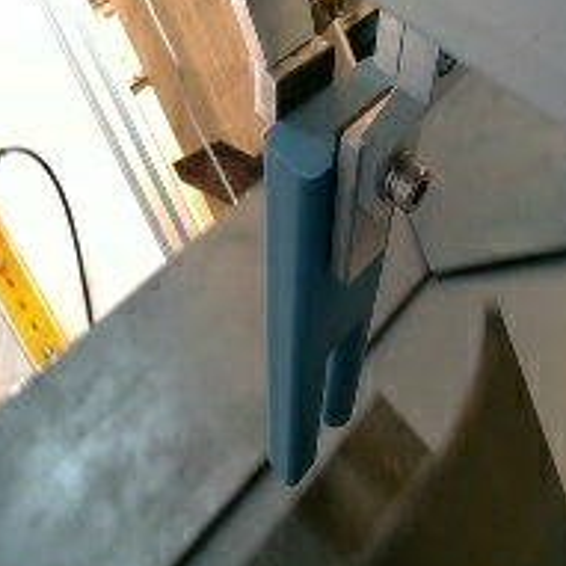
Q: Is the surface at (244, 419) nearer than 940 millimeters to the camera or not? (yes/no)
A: Yes.
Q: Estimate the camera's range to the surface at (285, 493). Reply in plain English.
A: By my estimate, the surface at (285, 493) is 335 millimeters from the camera.
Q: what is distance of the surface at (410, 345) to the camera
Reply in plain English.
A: Seen from the camera, the surface at (410, 345) lies at a depth of 391 millimeters.
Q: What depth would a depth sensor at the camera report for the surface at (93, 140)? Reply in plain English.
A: From the lens, the surface at (93, 140) is about 553 millimeters away.
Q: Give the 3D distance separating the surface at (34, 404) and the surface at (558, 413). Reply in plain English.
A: A string stretched from the surface at (34, 404) to the surface at (558, 413) would measure 404 millimeters.
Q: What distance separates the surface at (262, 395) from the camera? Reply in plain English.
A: The surface at (262, 395) has a depth from the camera of 405 millimeters.
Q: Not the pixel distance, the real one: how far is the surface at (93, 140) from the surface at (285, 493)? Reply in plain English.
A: As the crow flies, the surface at (93, 140) to the surface at (285, 493) is 394 millimeters.
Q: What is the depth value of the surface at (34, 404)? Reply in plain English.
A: In camera coordinates, the surface at (34, 404) has a depth of 409 millimeters.
